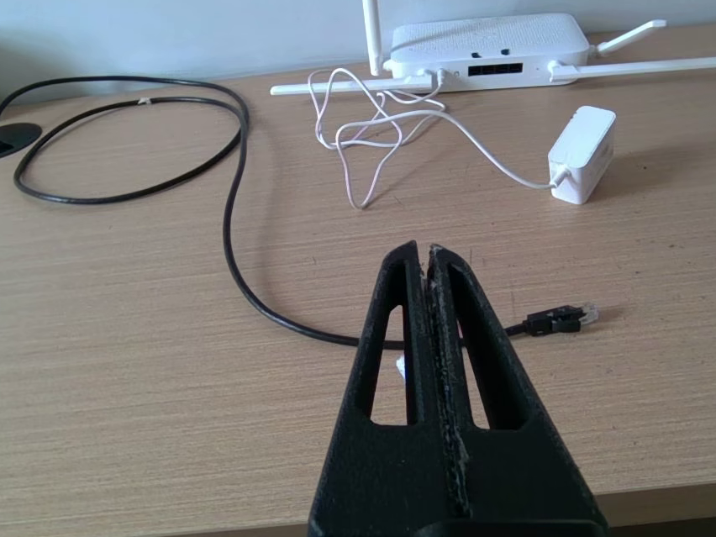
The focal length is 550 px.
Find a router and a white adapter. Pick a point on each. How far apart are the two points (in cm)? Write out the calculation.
Router: pixel (489, 50), depth ≈ 56.4 cm
White adapter: pixel (584, 154), depth ≈ 39.2 cm
Gap across the image ≈ 15.4 cm
Depth gap = 56.4 - 39.2 = 17.2 cm
Straight-line distance = sqrt(gap across the image^2 + depth gap^2) = sqrt(15.4^2 + 17.2^2) = 23.1 cm
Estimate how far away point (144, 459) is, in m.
0.294
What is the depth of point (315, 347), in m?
0.337
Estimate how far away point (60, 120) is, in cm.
63.2
